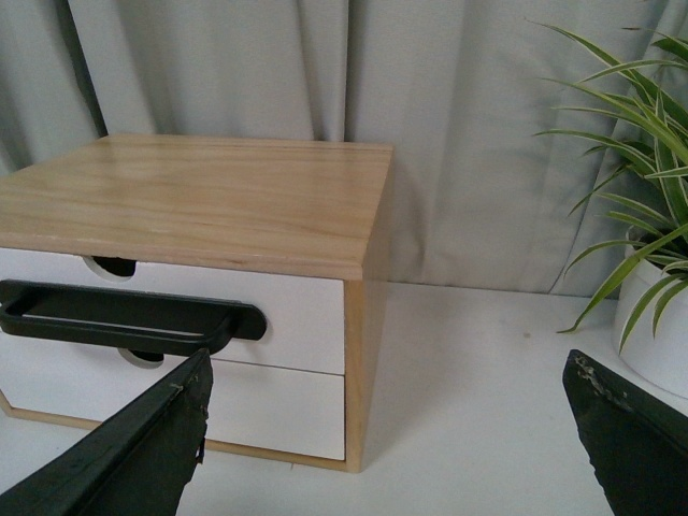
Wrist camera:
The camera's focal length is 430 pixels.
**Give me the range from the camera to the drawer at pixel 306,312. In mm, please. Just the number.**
276

